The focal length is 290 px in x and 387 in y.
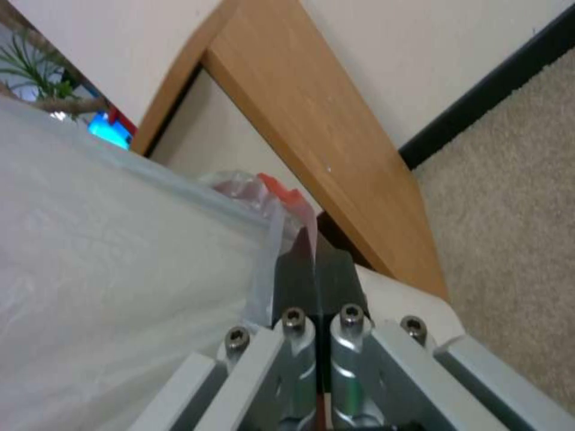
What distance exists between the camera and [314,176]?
0.28 m

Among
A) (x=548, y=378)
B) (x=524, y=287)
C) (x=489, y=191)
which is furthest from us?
(x=489, y=191)

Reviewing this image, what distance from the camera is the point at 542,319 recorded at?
1.204 ft

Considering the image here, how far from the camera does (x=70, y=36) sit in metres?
0.59

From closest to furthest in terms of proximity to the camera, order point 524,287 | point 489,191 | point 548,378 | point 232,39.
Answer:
point 232,39
point 548,378
point 524,287
point 489,191

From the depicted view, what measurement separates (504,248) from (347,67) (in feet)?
1.18

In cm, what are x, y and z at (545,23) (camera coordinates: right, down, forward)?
(45.6, -25.7, 51.5)

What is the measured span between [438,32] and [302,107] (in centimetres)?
37.7

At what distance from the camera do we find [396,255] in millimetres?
360

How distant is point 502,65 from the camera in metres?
0.55

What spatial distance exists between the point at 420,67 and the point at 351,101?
7.39 inches

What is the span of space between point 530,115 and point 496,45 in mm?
116

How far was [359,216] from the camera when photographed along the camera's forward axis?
319mm

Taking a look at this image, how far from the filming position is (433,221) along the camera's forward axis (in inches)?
22.18

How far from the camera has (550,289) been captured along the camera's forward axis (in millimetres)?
376

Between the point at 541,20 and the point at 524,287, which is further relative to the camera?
the point at 541,20

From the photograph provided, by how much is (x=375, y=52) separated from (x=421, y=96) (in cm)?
12.3

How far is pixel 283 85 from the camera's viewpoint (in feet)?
0.99

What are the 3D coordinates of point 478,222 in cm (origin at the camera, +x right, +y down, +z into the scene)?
(32.3, 0.8, 49.3)

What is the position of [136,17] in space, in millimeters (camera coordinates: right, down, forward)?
(-294, -290, 563)

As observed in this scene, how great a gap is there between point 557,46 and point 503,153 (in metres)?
0.18

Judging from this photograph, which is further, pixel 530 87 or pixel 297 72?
pixel 530 87

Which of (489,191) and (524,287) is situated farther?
(489,191)
